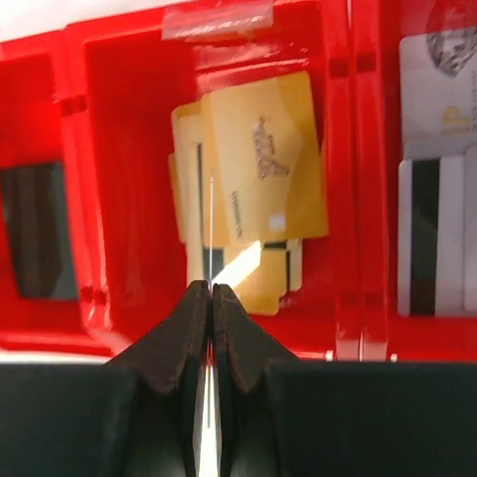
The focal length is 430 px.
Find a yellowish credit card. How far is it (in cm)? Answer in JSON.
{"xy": [259, 128], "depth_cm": 22.4}
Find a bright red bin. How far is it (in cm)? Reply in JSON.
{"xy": [70, 98], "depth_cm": 18.8}
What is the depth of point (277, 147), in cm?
22.3
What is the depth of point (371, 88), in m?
0.153
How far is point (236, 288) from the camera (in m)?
0.242
